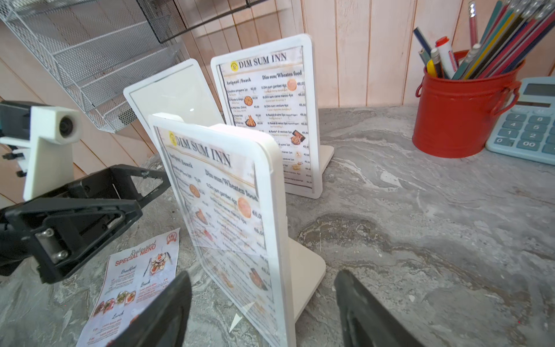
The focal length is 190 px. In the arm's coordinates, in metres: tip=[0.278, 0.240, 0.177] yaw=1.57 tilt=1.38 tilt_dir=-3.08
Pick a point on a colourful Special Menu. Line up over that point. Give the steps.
Colourful Special Menu: at (135, 285)
Where the gripper would land: below the image
Error right in the image ≈ -0.280 m
Error up in the image ≈ 0.098 m
Image right, in the arm's axes = (cos(yaw), sin(yaw)) = (cos(1.57), sin(1.57)) = (0.001, 1.000)
Image up, in the arm's axes = (-sin(yaw), cos(yaw)) = (-1.000, 0.001)
Move = error right * image right + error up * image up = -0.280 * (0.001, 1.000) + 0.098 * (-1.000, 0.001) = (-0.098, -0.280) m
Goal = tip + move = (0.278, 0.240) + (-0.098, -0.280) = (0.180, -0.040) m
Length of the move = sqrt((-0.098)^2 + (-0.280)^2) = 0.297 m
Lined up to begin with (within 0.02 m)? 0.297 >= 0.02, so no
